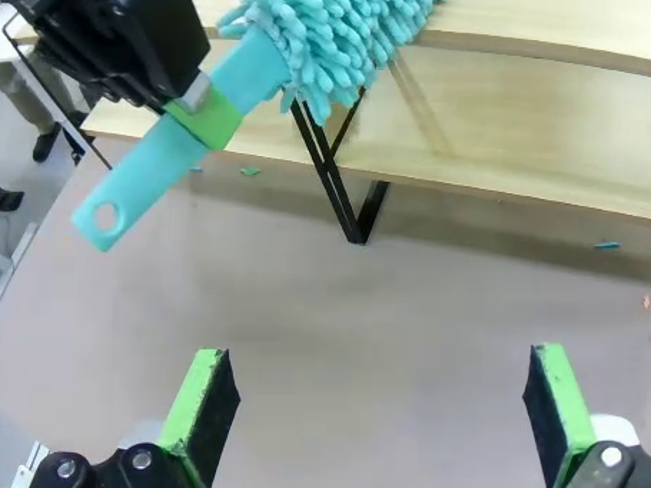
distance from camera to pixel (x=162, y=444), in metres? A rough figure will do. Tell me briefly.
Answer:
Measured from the camera, pixel (x=162, y=444) is 0.10 m away.
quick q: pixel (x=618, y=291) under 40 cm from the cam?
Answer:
Nope.
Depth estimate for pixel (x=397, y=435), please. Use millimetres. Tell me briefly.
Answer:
In camera coordinates, pixel (x=397, y=435) has a depth of 533 mm.
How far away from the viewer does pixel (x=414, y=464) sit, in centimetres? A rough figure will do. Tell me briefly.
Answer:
The estimated depth of pixel (x=414, y=464) from the camera is 51 cm.
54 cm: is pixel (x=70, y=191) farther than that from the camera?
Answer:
Yep.
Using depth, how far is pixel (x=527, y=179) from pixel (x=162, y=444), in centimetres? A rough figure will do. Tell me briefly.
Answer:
The Euclidean distance from pixel (x=527, y=179) to pixel (x=162, y=444) measures 43 cm.
